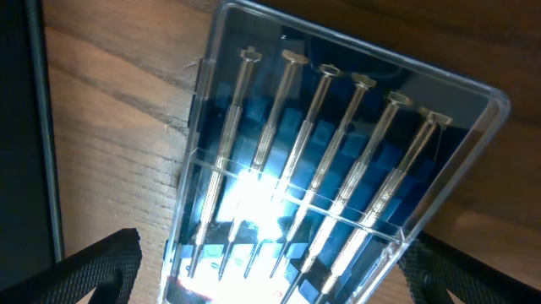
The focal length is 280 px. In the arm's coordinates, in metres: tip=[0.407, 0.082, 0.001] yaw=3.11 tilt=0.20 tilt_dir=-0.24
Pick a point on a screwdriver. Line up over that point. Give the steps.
Screwdriver: pixel (399, 101)
Spot straight below the gripper: (270, 242)
Offset right in the image ≈ 0.035 m
Offset up in the image ≈ 0.052 m
Image right, in the arm's axes = (cos(yaw), sin(yaw)) = (cos(3.11), sin(3.11)) = (-1.000, 0.032)
Image up, in the arm's axes = (-sin(yaw), cos(yaw)) = (-0.032, -1.000)
Move = offset right * image right + offset up * image up = 0.035 * (-1.000, 0.032) + 0.052 * (-0.032, -1.000) = (-0.037, -0.051) m
Goal = tip + move = (0.407, 0.082) + (-0.037, -0.051) = (0.370, 0.031) m
Distance to move = sqrt((-0.037)^2 + (-0.051)^2) = 0.063 m
Lined up before the move (within 0.02 m)? 0.063 >= 0.02, so no
